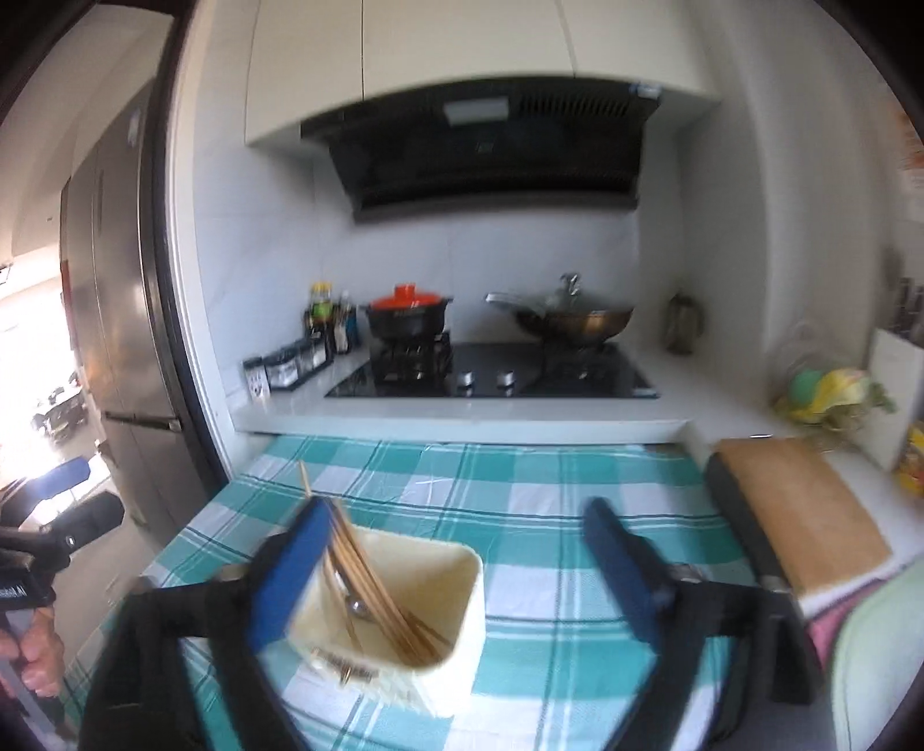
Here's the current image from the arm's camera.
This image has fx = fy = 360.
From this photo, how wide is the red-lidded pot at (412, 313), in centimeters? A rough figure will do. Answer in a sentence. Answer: The red-lidded pot at (412, 313) is approximately 20 centimeters in width.
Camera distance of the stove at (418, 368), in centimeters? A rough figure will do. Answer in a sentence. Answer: The stove at (418, 368) has a depth from the camera of 90 centimeters.
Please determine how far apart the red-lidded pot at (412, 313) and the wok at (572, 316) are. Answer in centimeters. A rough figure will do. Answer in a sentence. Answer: In the real scene, the red-lidded pot at (412, 313) and the wok at (572, 316) are separated by 38 centimeters, point to point.
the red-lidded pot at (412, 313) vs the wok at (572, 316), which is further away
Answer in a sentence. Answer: Between the red-lidded pot at (412, 313) and the wok at (572, 316), the greater distance from the camera belongs to the red-lidded pot.
